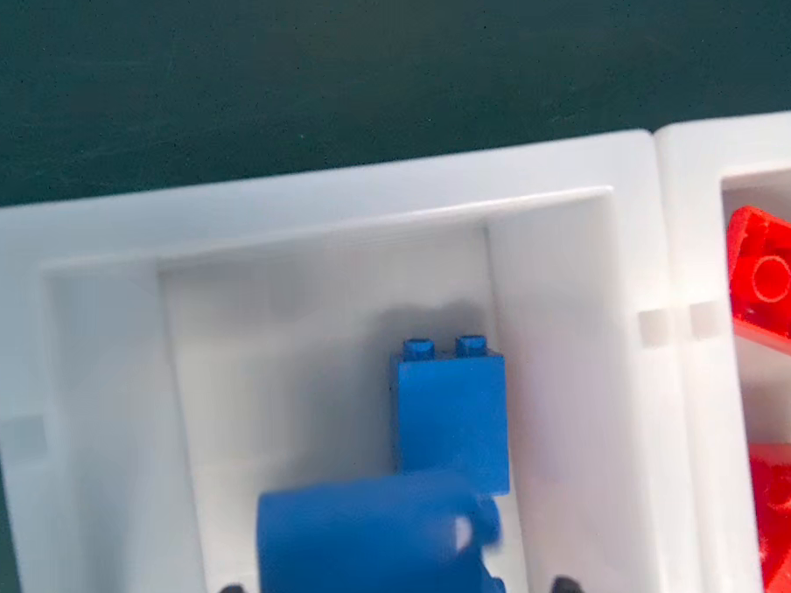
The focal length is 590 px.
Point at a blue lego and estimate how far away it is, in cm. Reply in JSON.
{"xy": [450, 389], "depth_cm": 16.8}
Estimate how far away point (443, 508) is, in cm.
10.0
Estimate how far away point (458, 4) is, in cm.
18.5
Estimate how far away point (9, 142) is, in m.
0.17
